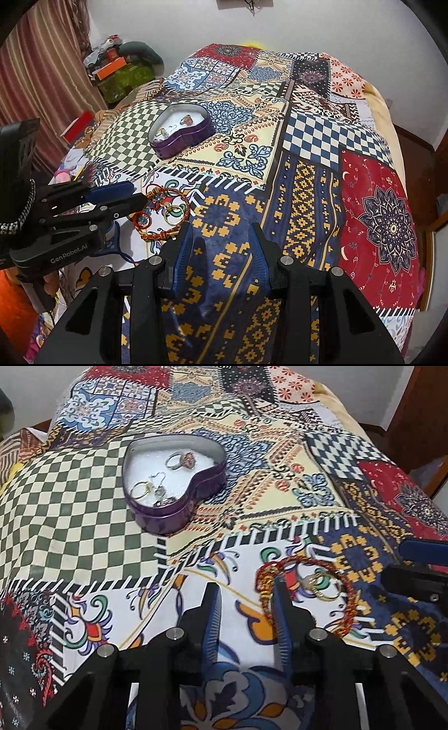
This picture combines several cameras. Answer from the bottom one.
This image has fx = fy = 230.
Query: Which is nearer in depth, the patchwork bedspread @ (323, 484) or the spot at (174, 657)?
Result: the spot at (174, 657)
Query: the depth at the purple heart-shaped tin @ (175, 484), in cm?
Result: approx. 18.9 cm
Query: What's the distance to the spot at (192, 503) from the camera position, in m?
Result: approx. 0.191 m
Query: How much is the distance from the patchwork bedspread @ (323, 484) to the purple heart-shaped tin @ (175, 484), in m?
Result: approx. 0.140 m
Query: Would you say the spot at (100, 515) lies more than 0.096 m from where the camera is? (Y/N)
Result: Y
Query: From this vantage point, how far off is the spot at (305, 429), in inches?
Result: approx. 13.4 in
